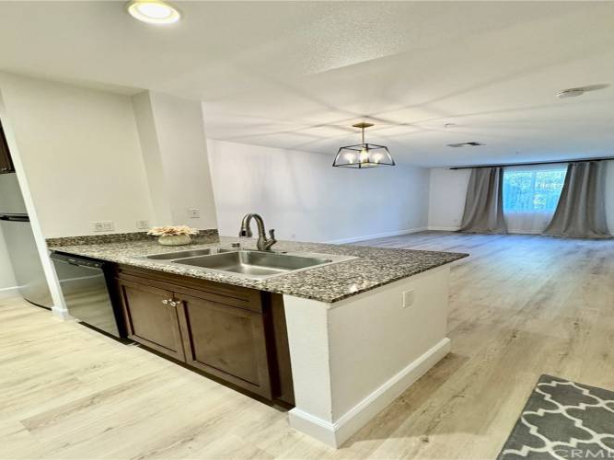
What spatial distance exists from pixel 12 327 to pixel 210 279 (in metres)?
2.68

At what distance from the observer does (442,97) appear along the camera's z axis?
114 inches

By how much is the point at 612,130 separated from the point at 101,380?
6.62m

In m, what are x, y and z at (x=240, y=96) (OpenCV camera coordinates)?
(-0.62, -1.26, 2.81)

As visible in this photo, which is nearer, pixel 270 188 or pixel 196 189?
pixel 196 189

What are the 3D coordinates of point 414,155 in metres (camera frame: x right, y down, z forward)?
(2.51, -1.75, 6.93)

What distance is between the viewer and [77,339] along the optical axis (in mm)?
2504

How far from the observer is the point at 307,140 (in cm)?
507

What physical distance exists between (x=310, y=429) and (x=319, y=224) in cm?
562

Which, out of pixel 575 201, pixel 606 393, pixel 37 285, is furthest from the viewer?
pixel 575 201

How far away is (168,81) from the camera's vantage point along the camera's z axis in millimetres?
2459

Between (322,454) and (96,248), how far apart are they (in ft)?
7.51

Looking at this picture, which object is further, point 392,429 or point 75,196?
point 75,196

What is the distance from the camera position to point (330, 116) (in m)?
3.52

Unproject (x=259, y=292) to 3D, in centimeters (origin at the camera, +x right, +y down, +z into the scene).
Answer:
(-23, 29, 142)

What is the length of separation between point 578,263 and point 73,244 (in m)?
6.89

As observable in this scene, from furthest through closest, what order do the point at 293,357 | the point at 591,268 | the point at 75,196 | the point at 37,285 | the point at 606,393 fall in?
the point at 591,268 > the point at 37,285 > the point at 75,196 > the point at 606,393 > the point at 293,357

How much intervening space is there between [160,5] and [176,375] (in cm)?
212

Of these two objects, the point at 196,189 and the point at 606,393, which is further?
the point at 196,189

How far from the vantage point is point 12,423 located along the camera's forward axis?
1.59 metres

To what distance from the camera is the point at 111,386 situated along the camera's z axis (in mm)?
1866

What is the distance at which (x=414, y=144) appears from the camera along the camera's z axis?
18.3 feet

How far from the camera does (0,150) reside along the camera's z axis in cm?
291
